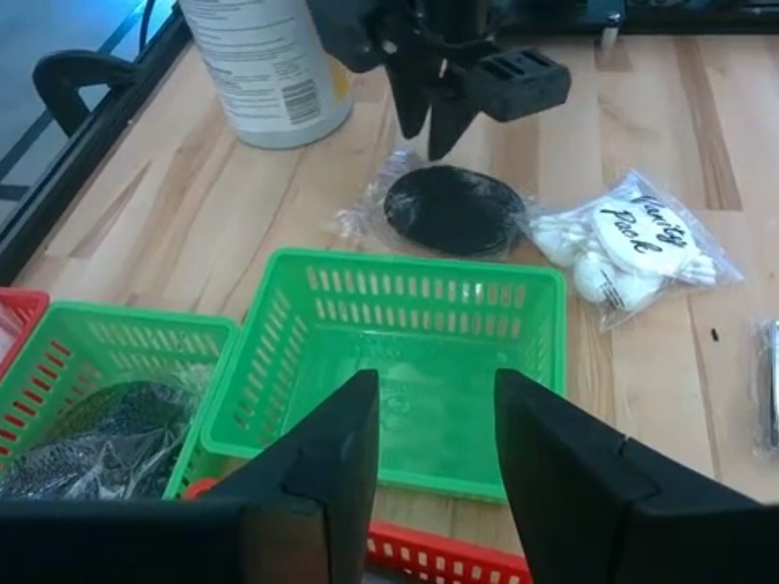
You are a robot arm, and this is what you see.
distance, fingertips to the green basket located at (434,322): 18.9 cm
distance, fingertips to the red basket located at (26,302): 27.1 cm
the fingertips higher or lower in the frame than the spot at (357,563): higher
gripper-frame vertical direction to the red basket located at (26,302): down
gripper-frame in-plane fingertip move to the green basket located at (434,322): right: 1.1 cm, down: 6.0 cm
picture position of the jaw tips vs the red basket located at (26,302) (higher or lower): lower
